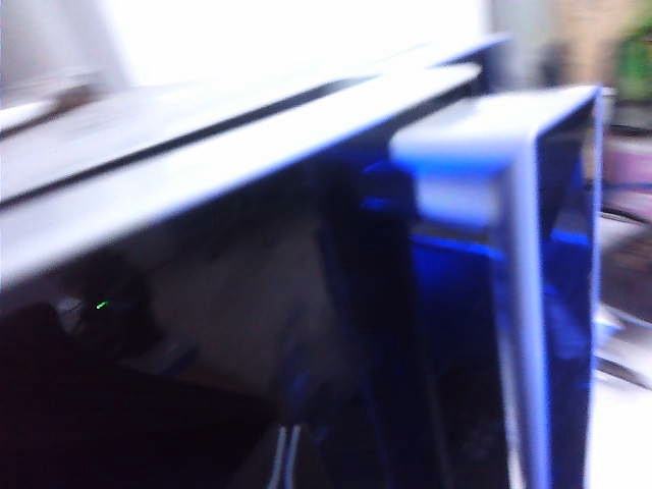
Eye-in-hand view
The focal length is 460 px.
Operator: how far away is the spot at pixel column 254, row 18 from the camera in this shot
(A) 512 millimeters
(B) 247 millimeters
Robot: (A)
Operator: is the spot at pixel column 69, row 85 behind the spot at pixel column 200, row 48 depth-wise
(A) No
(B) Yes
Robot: (A)
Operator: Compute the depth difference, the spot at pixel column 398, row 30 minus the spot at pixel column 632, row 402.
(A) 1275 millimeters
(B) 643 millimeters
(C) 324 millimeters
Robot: (C)
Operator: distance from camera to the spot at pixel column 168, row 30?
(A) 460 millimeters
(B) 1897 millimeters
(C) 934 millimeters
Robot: (A)
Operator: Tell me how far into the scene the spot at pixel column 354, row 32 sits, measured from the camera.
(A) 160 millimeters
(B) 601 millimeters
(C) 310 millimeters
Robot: (B)
